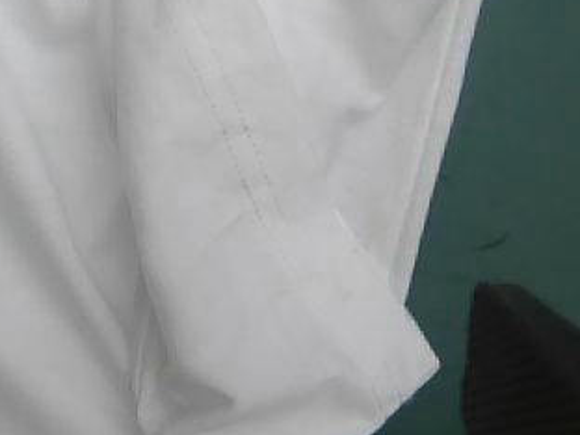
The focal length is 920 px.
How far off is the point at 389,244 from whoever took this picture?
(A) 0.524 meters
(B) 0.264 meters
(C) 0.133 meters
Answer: (B)
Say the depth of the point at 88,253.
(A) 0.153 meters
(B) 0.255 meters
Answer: (B)
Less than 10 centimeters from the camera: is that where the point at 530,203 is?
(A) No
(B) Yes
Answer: (A)
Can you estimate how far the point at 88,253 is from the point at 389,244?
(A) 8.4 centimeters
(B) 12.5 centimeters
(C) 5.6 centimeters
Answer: (A)
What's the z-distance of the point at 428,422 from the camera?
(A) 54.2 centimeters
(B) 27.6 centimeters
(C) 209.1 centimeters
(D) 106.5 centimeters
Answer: (B)
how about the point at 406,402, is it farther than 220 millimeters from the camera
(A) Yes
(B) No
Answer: (A)
